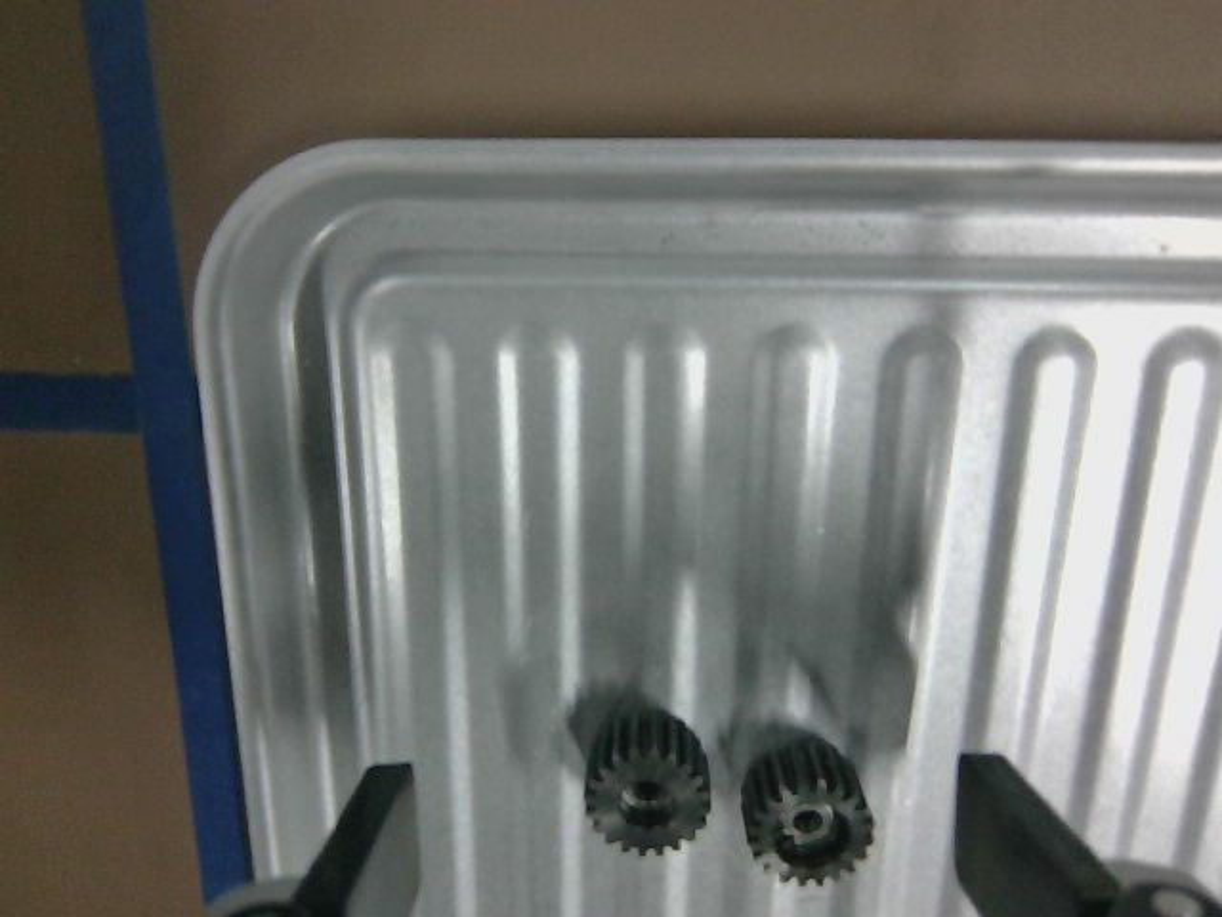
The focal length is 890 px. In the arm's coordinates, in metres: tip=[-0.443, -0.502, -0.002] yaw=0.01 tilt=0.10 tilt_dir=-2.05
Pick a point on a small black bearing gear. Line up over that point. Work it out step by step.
Small black bearing gear: pixel (808, 820)
Where the gripper would land: (680, 778)
Offset right in the image ≈ 0.023 m
Offset up in the image ≈ -0.007 m
Image right, in the arm's axes = (cos(yaw), sin(yaw)) = (cos(0.01), sin(0.01)) = (1.000, 0.010)
Image up, in the arm's axes = (-sin(yaw), cos(yaw)) = (-0.010, 1.000)
Move = offset right × image right + offset up × image up = 0.023 × (1.000, 0.010) + (-0.007) × (-0.010, 1.000) = (0.023, -0.007) m
New position = tip + move = (-0.443, -0.502) + (0.023, -0.007) = (-0.420, -0.509) m
Distance to move = √(0.023² + (-0.007)²) = 0.024 m
Lined up before the move (within 0.02 m)? 0.024 ≥ 0.02, so no
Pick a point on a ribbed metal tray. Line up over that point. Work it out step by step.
Ribbed metal tray: pixel (829, 434)
Where the gripper would land: (680, 778)
Offset right in the image ≈ 0.026 m
Offset up in the image ≈ 0.063 m
Image right, in the arm's axes = (cos(yaw), sin(yaw)) = (cos(0.01), sin(0.01)) = (1.000, 0.010)
Image up, in the arm's axes = (-sin(yaw), cos(yaw)) = (-0.010, 1.000)
Move = offset right × image right + offset up × image up = 0.026 × (1.000, 0.010) + 0.063 × (-0.010, 1.000) = (0.025, 0.063) m
New position = tip + move = (-0.443, -0.502) + (0.025, 0.063) = (-0.418, -0.439) m
Distance to move = √(0.025² + 0.063²) = 0.068 m
Lined up before the move (within 0.02 m)? 0.068 ≥ 0.02, so no
